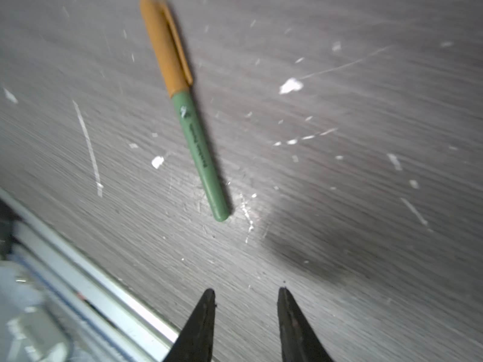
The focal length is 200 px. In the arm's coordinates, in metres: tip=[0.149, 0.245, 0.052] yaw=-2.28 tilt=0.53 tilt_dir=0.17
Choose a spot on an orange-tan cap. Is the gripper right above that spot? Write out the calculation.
Orange-tan cap: at (165, 47)
Where the gripper would land: (271, 258)
Offset right in the image: about -0.063 m
Offset up in the image: about 0.123 m
Image right, in the arm's axes = (cos(yaw), sin(yaw)) = (cos(-2.28), sin(-2.28)) = (-0.651, -0.759)
Image up, in the arm's axes = (-sin(yaw), cos(yaw)) = (0.759, -0.651)
Move = offset right * image right + offset up * image up = -0.063 * (-0.651, -0.759) + 0.123 * (0.759, -0.651) = (0.134, -0.032) m
Goal = tip + move = (0.149, 0.245) + (0.134, -0.032) = (0.283, 0.213) m
Distance to move = sqrt(0.134^2 + (-0.032)^2) = 0.138 m
Lined up (within 0.02 m)? 0.138 >= 0.02, so no
